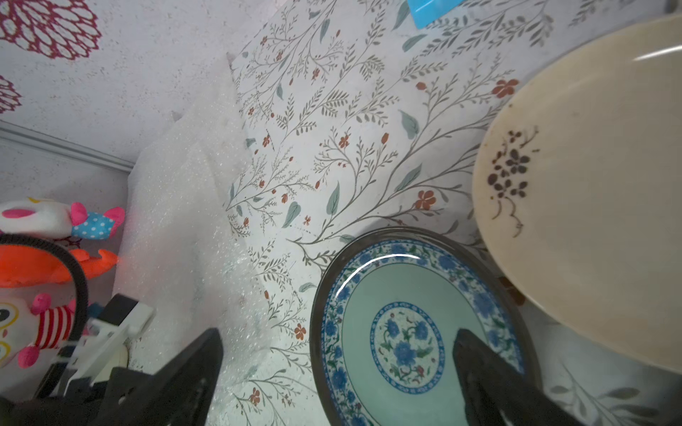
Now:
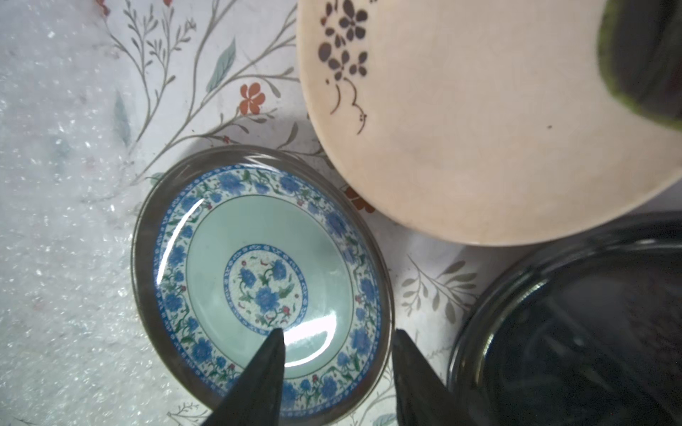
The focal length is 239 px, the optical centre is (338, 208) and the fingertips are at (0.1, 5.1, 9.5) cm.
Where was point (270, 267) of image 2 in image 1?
[414, 325]
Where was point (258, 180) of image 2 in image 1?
[420, 254]
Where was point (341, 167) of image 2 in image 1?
[498, 259]
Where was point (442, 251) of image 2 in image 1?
[604, 367]
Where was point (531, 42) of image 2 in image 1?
out of view
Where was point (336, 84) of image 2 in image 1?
[499, 200]
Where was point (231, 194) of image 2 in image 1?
[396, 260]
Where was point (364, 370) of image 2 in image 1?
out of view
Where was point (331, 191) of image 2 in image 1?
[485, 275]
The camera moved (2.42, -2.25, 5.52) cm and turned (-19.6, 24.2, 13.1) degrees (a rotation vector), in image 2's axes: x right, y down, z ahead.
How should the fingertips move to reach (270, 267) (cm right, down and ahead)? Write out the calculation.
In image 1: (414, 325)
Lens distortion: small
With the camera's turn undone = (414, 325) rotated by (19.6, -24.2, -13.1) degrees = (321, 225)
Parallax in x = 321 - 270 = 51 px
Pixels from centre = 321 - 338 = -17 px
Depth = (focal length * move right - pixels from centre * move ahead) / parallax = (239 * 2.42 - (-17) * 5.52) / 51 = (578.38 - (-93.84)) / 51 = 672.22 / 51 = 13.2 cm
Right of the camera ~ -3.8 cm
Down from the camera ~ 3.0 cm
Offset = (right, down, depth) - fingertips = (-3.8, 3.0, 13.2) - (0.1, 5.1, 9.5) = (-3.9, -2.1, 3.7) cm
Between the fingers? no
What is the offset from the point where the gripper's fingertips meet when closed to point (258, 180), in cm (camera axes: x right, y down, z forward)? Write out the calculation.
In image 1: (420, 254)
Lens distortion: small
With the camera's turn undone = (420, 254) rotated by (19.6, -24.2, -13.1) degrees = (314, 163)
Parallax in x = 314 - 258 = 56 px
Pixels from centre = 314 - 338 = -24 px
Depth = (focal length * move right - pixels from centre * move ahead) / parallax = (239 * 2.42 - (-24) * 5.52) / 56 = (578.38 - (-132.48)) / 56 = 710.86 / 56 = 12.7 cm
Right of the camera = (x - centre x) * depth / focal length = (258 - 338) * 12.7 / 239 = -4.3 cm
Down from the camera = (y - centre y) * depth / focal length = (180 - 208) * 12.7 / 239 = -1.5 cm
Offset = (right, down, depth) - fingertips = (-4.3, -1.5, 12.7) - (0.1, 5.1, 9.5) = (-4.4, -6.6, 3.2) cm
Between the fingers? no
